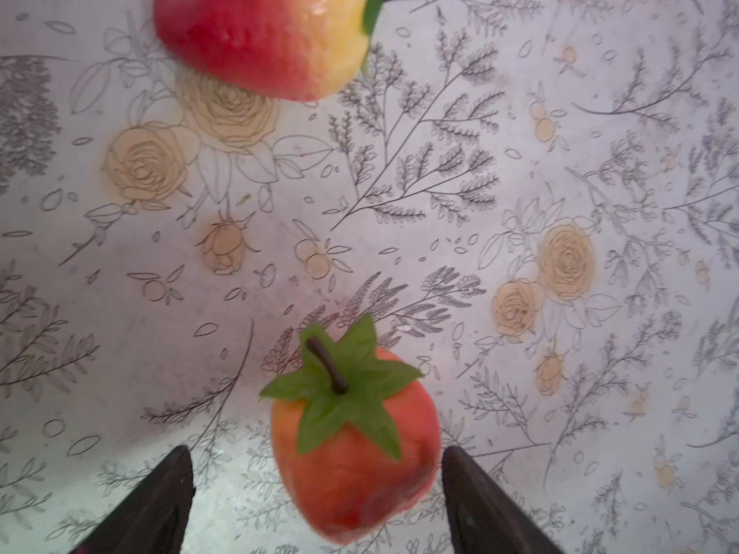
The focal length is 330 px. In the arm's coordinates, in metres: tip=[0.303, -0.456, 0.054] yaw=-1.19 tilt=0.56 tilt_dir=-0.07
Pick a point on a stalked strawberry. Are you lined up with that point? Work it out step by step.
Stalked strawberry: pixel (276, 32)
Spot straight below the gripper: (318, 462)
Gap right in the image ≈ -0.012 m
Gap up in the image ≈ 0.115 m
Image right, in the arm's axes = (cos(yaw), sin(yaw)) = (cos(-1.19), sin(-1.19)) = (0.372, -0.928)
Image up, in the arm's axes = (-sin(yaw), cos(yaw)) = (0.928, 0.372)
Move = gap right · image right + gap up · image up = -0.012 · (0.372, -0.928) + 0.115 · (0.928, 0.372) = (0.102, 0.054) m
Target = tip + move = (0.303, -0.456) + (0.102, 0.054) = (0.405, -0.402) m
Length of the move = √(0.102² + 0.054²) = 0.115 m
Lined up (within 0.02 m)? 0.115 ≥ 0.02, so no
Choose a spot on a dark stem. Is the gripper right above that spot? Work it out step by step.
Dark stem: pixel (340, 385)
Spot straight below the gripper: (318, 462)
Gap right in the image ≈ 0.006 m
Gap up in the image ≈ 0.021 m
Image right, in the arm's axes = (cos(yaw), sin(yaw)) = (cos(-1.19), sin(-1.19)) = (0.372, -0.928)
Image up, in the arm's axes = (-sin(yaw), cos(yaw)) = (0.928, 0.372)
Move = gap right · image right + gap up · image up = 0.006 · (0.372, -0.928) + 0.021 · (0.928, 0.372) = (0.022, 0.002) m
Target = tip + move = (0.303, -0.456) + (0.022, 0.002) = (0.325, -0.454) m
Length of the move = √(0.022² + 0.002²) = 0.022 m
Lined up (within 0.02 m)? 0.022 ≥ 0.02, so no
